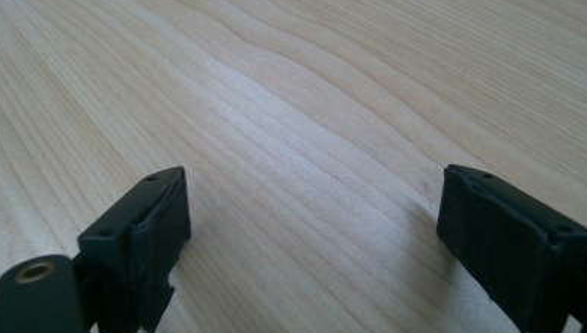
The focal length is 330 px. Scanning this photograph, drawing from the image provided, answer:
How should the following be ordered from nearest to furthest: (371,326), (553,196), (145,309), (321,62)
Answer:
1. (145,309)
2. (371,326)
3. (553,196)
4. (321,62)

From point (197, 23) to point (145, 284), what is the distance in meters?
0.124

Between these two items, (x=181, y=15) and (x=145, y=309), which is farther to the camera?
(x=181, y=15)

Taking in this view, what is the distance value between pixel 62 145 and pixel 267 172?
75 millimetres

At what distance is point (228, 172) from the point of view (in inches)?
4.40

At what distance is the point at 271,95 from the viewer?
0.420 ft

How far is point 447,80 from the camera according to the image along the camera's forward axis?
0.441 feet

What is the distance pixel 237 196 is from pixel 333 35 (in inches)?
3.39

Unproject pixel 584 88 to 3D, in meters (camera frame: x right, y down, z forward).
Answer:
(0.118, -0.032, 0.134)

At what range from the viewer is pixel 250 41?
0.142 meters

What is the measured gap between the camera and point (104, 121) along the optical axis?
120 mm

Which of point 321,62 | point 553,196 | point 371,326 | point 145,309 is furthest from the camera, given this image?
point 321,62

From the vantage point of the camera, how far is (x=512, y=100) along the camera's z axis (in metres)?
0.130

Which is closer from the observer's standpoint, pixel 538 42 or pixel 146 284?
pixel 146 284

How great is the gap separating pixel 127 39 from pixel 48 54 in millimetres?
33

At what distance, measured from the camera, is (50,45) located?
138 mm

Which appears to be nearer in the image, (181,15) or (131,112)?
(131,112)

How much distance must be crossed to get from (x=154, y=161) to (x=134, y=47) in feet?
0.196

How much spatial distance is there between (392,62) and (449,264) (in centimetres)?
8.3

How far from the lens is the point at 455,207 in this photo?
3.30 inches

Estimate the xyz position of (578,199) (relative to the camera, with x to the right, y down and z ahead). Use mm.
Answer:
(95, 11, 111)

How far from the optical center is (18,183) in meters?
0.107

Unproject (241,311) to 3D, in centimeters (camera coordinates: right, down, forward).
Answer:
(-1.5, 4.0, 9.2)
